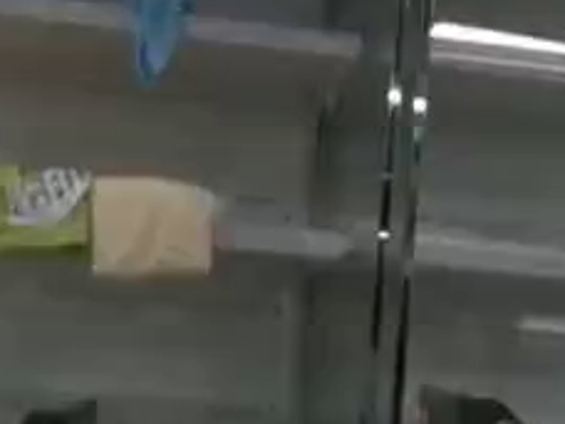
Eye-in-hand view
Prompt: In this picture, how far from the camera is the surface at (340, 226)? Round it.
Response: Approximately 147 cm.

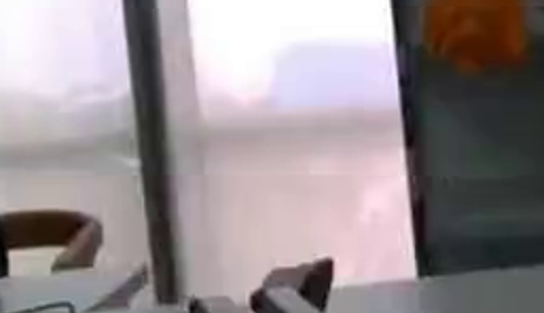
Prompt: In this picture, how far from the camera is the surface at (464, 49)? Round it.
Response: Approximately 119 cm.

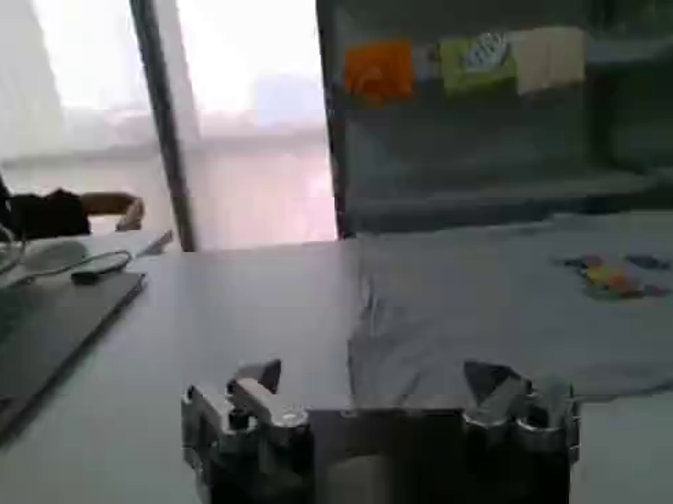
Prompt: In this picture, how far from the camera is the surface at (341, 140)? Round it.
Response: Approximately 160 cm.

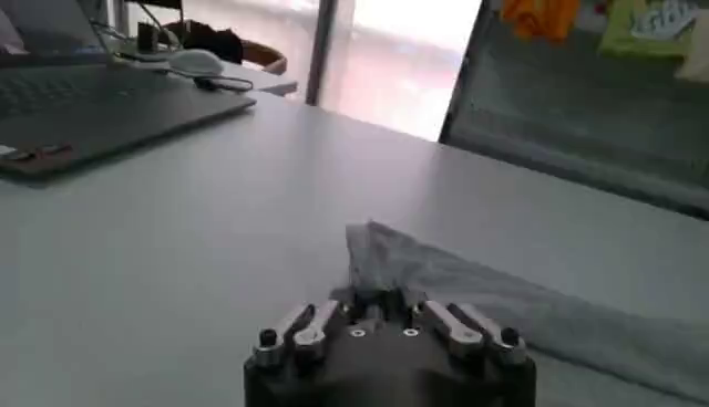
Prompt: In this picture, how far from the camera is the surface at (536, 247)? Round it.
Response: Approximately 35 cm.

